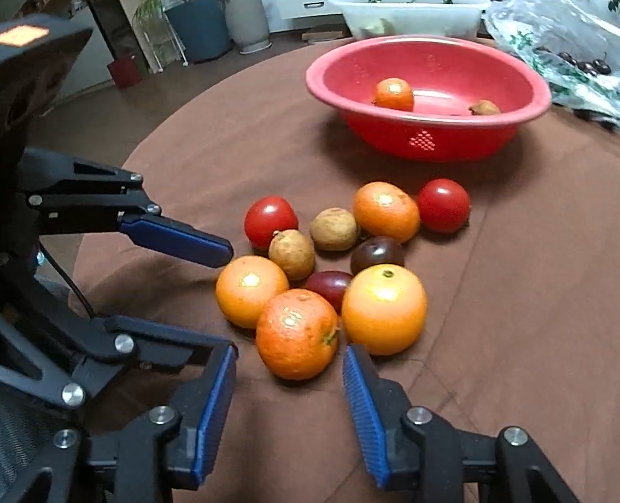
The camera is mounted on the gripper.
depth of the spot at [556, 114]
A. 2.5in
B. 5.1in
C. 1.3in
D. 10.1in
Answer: D
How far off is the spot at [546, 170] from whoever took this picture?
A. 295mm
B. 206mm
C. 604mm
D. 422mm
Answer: B
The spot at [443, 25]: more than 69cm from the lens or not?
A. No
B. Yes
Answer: A
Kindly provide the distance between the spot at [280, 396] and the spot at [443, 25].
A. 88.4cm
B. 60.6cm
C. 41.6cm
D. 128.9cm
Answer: C
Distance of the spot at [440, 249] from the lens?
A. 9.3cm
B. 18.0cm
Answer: B
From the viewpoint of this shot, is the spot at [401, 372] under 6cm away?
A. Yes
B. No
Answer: B
